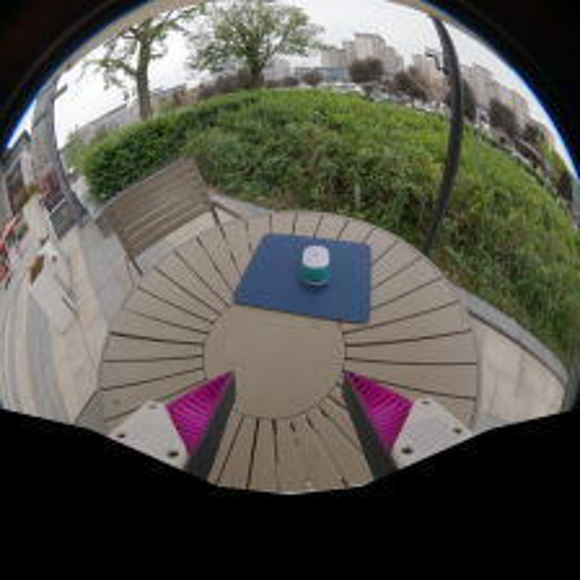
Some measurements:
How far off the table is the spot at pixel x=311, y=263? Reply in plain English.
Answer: Its height is 4.1 cm.
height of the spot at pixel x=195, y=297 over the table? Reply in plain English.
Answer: Its height is 0.0 cm.
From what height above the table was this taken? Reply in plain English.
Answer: It's 34.2 cm up.
